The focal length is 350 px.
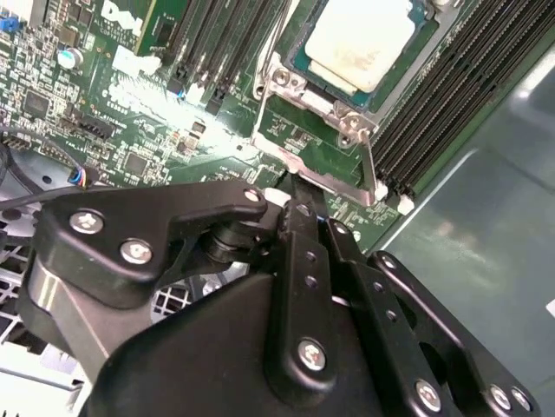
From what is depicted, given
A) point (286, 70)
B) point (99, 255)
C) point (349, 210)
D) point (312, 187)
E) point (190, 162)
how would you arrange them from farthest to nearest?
point (349, 210), point (190, 162), point (286, 70), point (312, 187), point (99, 255)

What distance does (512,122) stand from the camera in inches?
7.12

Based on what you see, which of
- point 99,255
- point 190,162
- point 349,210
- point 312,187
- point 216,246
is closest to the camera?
point 99,255

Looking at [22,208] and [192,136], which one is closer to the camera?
[192,136]

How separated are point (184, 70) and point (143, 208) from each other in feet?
0.36

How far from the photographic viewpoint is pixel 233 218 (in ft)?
0.35

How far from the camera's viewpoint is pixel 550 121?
16.3cm

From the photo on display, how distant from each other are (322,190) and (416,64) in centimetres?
8.8

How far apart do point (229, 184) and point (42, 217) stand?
5.9 centimetres

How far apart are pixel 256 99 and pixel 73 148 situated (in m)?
0.11

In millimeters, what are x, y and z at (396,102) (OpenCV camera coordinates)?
(67, -57, 189)

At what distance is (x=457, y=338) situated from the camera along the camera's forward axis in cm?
9.5

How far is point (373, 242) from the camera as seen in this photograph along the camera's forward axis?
238 millimetres

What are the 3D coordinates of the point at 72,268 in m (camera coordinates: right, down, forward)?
(-0.039, 0.012, 0.065)

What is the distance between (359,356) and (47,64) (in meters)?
0.20

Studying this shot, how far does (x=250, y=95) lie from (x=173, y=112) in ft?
0.14

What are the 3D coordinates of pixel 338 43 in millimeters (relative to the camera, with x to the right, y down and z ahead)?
(30, -79, 165)

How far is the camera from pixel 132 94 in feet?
0.60

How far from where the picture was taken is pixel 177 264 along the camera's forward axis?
9.7 cm

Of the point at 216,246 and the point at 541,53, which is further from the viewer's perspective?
the point at 541,53

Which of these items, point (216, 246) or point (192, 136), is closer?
point (216, 246)

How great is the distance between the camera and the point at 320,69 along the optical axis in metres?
0.17

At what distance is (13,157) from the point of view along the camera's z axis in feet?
0.67
